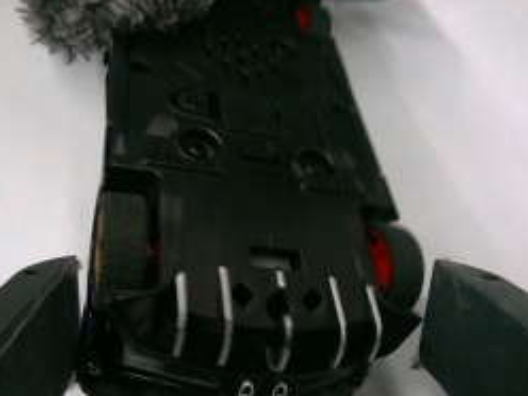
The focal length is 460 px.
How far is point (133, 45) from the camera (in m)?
0.101
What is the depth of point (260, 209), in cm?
8.3
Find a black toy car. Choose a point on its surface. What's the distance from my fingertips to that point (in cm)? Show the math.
Where the fingertips would meet: at (242, 276), depth ≈ 11.2 cm
Black toy car: at (254, 286), depth ≈ 7.4 cm
Forward = object depth - fingertip depth = 7.4 - 11.2 = -3.8 cm
Right of the fingertips ≈ -0.1 cm
Down from the fingertips ≈ -0.1 cm
Total distance = sqrt(forward^2 + right^2 + down^2) = sqrt((-3.8)^2 + (-0.1)^2 + (-0.1)^2) = 3.8 cm
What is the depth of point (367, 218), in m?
0.091
